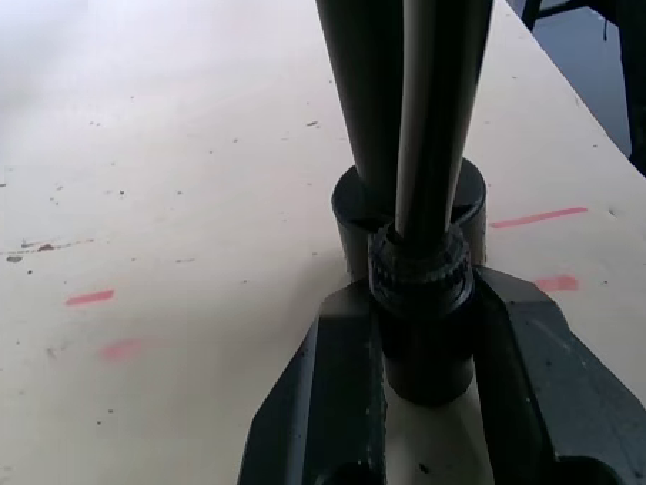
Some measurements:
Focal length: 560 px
- sensor-to-point (x=378, y=388) distance: 6.7 centimeters
- farther target (point (x=368, y=230), point (x=200, y=127)): point (x=200, y=127)
- point (x=360, y=287) depth value: 8.9 centimeters
